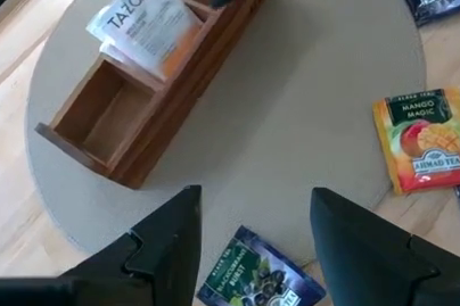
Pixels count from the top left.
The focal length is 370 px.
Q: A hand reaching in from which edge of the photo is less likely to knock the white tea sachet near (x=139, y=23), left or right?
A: Right.
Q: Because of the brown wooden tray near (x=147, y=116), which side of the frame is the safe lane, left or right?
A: Right.
